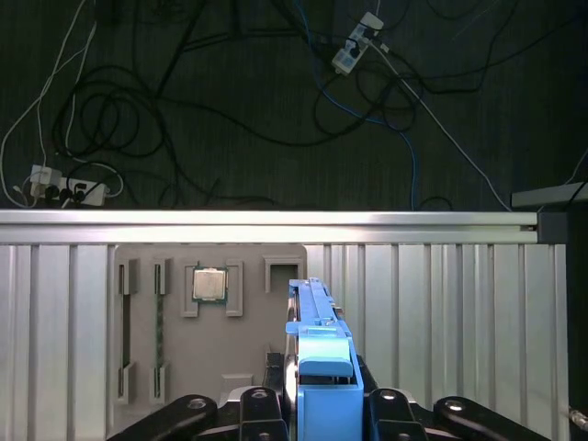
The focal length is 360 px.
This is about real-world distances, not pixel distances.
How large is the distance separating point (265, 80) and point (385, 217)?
1000 millimetres

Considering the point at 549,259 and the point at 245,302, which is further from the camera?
the point at 549,259

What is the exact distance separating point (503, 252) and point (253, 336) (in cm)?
31.4

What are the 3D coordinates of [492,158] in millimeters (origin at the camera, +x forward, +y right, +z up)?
(1332, 735, 246)

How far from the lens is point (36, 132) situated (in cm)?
119.9

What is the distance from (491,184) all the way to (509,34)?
0.569 meters

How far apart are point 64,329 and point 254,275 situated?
21.2 cm

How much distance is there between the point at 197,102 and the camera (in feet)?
4.079

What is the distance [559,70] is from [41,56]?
186.1 centimetres

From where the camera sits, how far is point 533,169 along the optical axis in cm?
134.3

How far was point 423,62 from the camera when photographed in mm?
1317

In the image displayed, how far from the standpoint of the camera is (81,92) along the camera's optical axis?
1.215 m

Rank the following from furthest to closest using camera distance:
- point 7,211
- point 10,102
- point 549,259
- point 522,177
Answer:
1. point 522,177
2. point 10,102
3. point 549,259
4. point 7,211

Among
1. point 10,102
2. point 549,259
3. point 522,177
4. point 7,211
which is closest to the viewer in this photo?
point 7,211

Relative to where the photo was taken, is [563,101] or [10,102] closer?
[10,102]

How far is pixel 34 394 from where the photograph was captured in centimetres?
38.1

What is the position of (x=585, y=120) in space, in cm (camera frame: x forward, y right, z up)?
(135.6, 110.2, 39.4)

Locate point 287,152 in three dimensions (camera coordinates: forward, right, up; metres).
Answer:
(1.266, -0.024, 0.251)

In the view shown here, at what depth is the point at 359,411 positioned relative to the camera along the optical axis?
113mm

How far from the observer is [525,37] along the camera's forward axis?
4.430ft

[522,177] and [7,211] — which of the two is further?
[522,177]

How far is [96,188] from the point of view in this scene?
119.4 cm

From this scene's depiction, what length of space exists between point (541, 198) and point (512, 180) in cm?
15.2
